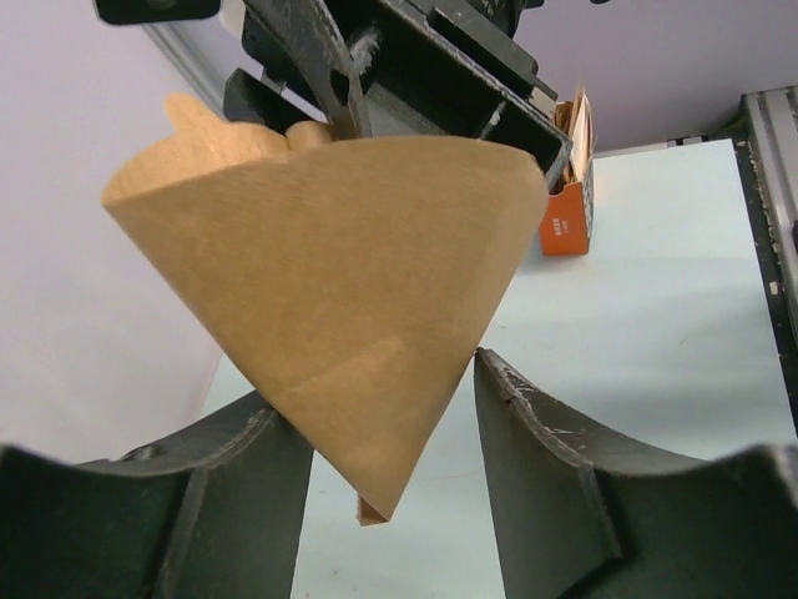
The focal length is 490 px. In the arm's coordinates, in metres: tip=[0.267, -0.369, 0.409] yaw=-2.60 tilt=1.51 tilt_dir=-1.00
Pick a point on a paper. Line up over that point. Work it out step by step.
Paper: at (347, 267)
Spot straight below the gripper: (397, 361)
Offset right in the image: about 0.012 m, ignoring height (the point only appears left of the landing spot because of the viewpoint)
Offset up in the image: about -0.009 m, ignoring height (the point only appears above the landing spot because of the viewpoint)
Image right, in the arm's axes = (cos(yaw), sin(yaw)) = (cos(-2.60), sin(-2.60)) = (-0.857, -0.516)
Image up, in the arm's axes = (-sin(yaw), cos(yaw)) = (0.516, -0.857)
Move = offset right * image right + offset up * image up = 0.012 * (-0.857, -0.516) + (-0.009) * (0.516, -0.857) = (-0.015, 0.002) m
Goal = tip + move = (0.267, -0.369) + (-0.015, 0.002) = (0.252, -0.367) m
Length of the move = sqrt((-0.015)^2 + 0.002^2) = 0.015 m
Lined up before moving (within 0.02 m)? 0.015 < 0.02, so yes
